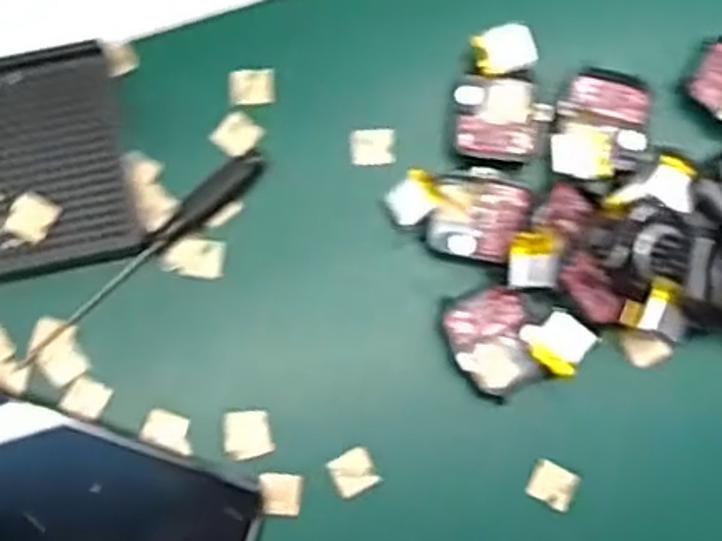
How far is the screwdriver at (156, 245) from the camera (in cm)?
41.3
